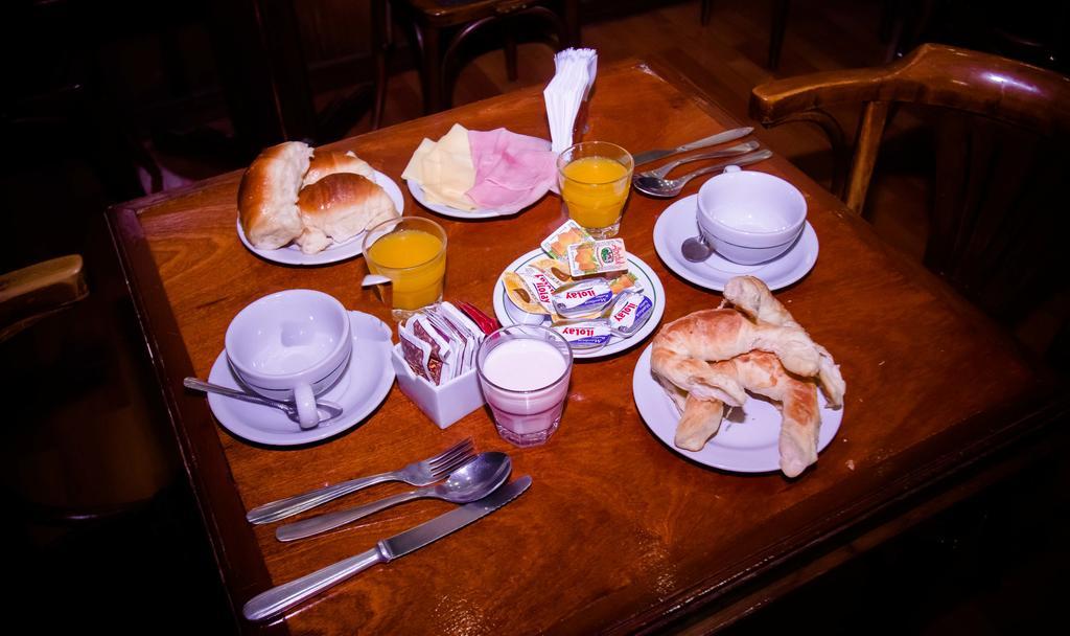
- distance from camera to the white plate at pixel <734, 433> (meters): 0.760
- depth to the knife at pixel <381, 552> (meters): 0.699
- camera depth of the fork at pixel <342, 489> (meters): 0.733
